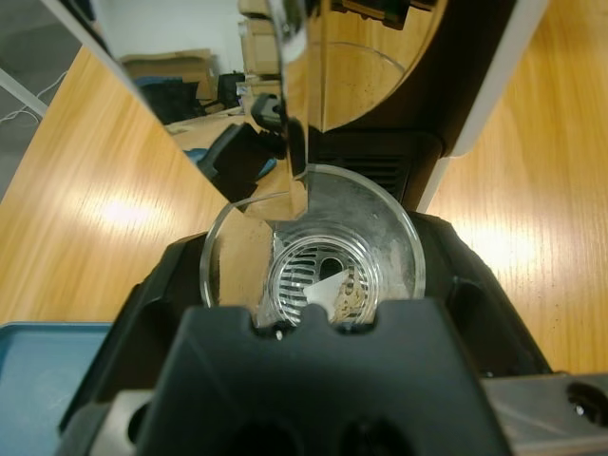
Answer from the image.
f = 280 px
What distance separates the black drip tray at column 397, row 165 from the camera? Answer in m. 0.097 m
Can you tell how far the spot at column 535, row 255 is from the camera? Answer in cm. 18.1 cm
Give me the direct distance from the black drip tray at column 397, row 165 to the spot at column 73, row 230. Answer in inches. 11.7 in
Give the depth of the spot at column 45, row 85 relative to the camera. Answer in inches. 64.9 in
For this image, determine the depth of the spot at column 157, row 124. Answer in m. 0.281 m
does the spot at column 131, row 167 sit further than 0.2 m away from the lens Yes
